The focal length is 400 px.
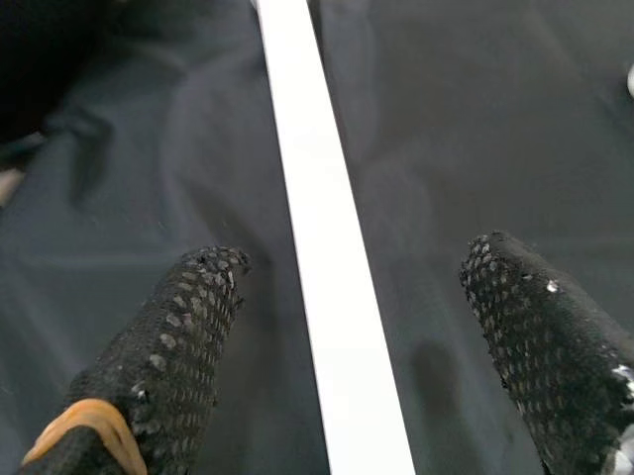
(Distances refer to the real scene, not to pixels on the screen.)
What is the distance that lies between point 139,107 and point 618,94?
1.015ft

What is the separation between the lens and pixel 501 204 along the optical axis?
8.02 inches

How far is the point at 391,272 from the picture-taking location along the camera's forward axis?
0.178 metres

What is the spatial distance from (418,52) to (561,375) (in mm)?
277

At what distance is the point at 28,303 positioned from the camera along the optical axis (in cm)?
17.1

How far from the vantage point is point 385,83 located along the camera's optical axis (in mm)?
269

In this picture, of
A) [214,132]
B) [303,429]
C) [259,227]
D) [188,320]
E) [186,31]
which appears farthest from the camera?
[186,31]

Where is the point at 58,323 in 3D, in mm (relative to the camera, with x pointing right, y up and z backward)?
(-109, -38, -166)

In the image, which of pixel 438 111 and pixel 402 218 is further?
pixel 438 111

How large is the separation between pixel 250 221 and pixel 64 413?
0.146 metres

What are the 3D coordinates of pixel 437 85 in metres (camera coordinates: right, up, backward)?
(0.079, 0.098, -0.267)

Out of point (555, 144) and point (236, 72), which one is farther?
point (236, 72)

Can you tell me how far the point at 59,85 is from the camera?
275 mm

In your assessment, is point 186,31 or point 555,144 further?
point 186,31

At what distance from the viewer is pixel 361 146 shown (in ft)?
0.755

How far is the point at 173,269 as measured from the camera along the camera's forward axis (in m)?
0.084

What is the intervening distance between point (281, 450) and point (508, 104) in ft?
0.779

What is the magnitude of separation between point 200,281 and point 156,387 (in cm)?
2.4

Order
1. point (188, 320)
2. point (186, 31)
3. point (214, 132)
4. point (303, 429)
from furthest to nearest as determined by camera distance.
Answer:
point (186, 31)
point (214, 132)
point (303, 429)
point (188, 320)

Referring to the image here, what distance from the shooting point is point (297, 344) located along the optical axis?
15.8 cm

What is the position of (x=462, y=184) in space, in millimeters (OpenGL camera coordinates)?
(75, 25, -212)

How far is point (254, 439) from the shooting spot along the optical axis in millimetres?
138

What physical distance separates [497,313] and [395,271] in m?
0.096
